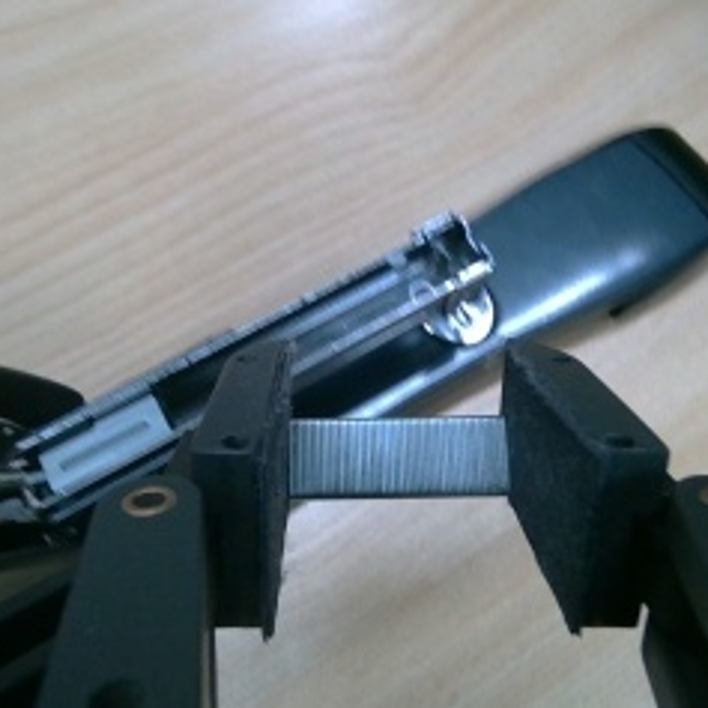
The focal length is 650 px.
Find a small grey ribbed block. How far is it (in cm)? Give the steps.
Pixel: (404, 455)
Opposite edges: (398, 419), (398, 497)
Size in the image = 497 − 419 = 78 px
True size ≈ 1.1 cm
Depth = focal length × true size / size in the image = 650 × 1.1 / 78 = 9.2 cm
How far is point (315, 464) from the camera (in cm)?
9.5
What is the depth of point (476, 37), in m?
0.249
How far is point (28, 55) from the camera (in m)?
0.249
